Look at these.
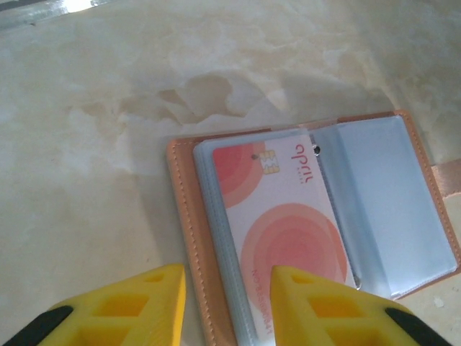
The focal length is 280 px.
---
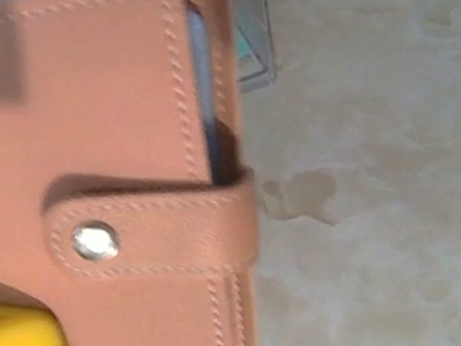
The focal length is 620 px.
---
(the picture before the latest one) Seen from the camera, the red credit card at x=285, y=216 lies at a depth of 134mm.
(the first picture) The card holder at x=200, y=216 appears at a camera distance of 127mm.
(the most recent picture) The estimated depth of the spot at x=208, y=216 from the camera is 131mm.
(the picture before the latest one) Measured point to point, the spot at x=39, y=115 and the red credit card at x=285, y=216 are 121mm apart.
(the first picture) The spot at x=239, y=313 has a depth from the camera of 119mm.
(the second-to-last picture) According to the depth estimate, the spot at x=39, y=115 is 125mm from the camera.
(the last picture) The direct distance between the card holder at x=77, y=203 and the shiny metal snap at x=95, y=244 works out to 10mm.
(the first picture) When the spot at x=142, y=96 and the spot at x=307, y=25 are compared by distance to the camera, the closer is the spot at x=142, y=96.
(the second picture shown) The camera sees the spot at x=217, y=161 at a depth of 134mm.
